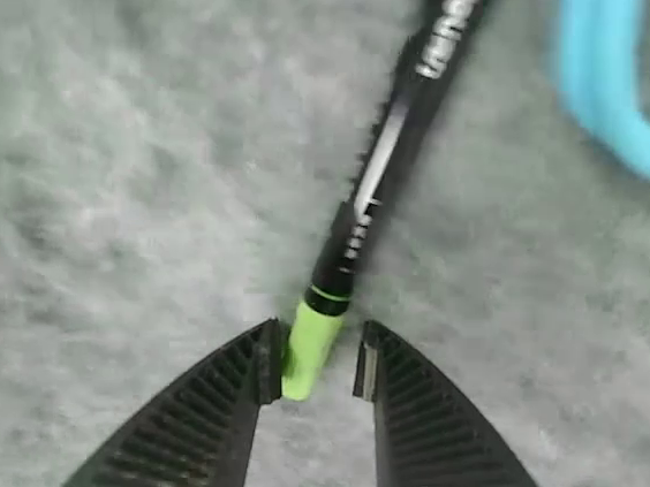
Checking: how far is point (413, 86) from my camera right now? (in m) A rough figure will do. Roughly 0.10 m from the viewpoint.
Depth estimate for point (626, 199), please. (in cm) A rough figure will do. Approximately 11 cm.
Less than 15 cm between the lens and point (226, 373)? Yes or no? Yes
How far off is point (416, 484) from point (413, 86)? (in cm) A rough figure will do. It's about 7 cm.
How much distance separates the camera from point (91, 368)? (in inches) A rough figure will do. The depth is 5 in.
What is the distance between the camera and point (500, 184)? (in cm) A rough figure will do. Roughly 11 cm.
